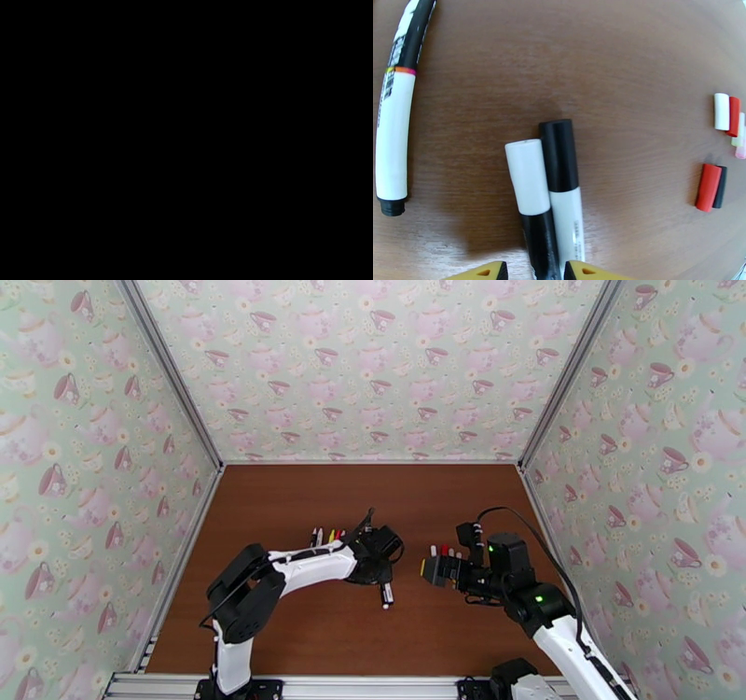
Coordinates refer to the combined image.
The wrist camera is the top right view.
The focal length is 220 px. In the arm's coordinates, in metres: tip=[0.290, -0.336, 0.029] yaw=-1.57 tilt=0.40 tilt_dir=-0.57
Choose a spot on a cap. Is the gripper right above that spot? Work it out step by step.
Cap: at (559, 152)
Where the gripper would land: (540, 259)
Offset right in the picture ≈ 0.007 m
Offset up in the picture ≈ 0.051 m
Picture right, in the arm's axes = (cos(yaw), sin(yaw)) = (cos(-1.57), sin(-1.57)) = (0.001, -1.000)
Picture up, in the arm's axes = (-sin(yaw), cos(yaw)) = (1.000, 0.001)
Move = offset right · picture right + offset up · picture up = 0.007 · (0.001, -1.000) + 0.051 · (1.000, 0.001) = (0.051, -0.007) m
Goal = tip + move = (0.290, -0.336) + (0.051, -0.007) = (0.341, -0.343) m
Distance to move = √(0.051² + (-0.007)²) = 0.051 m
Lined up (within 0.02 m)? 0.051 ≥ 0.02, so no
